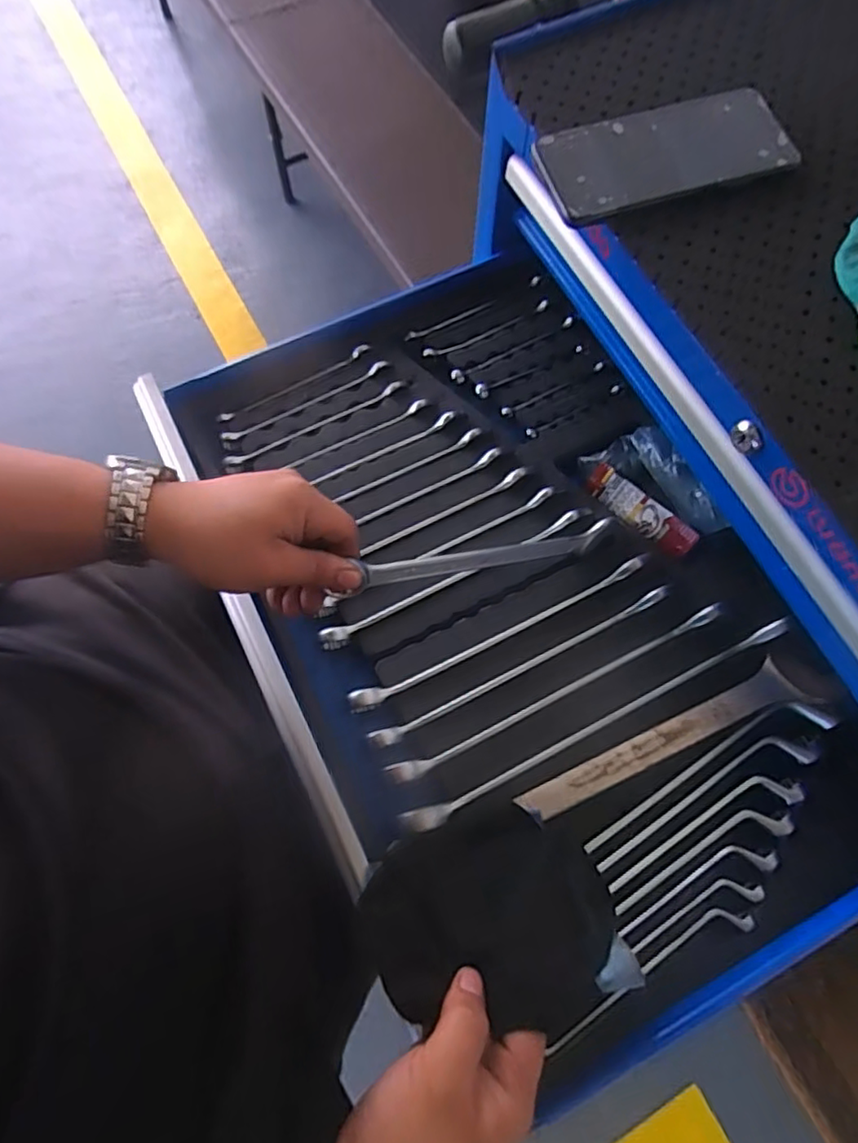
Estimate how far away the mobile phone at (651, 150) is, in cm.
40.0
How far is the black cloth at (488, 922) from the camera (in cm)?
36.8
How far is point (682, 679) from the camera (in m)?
0.425
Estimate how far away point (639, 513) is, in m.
0.494
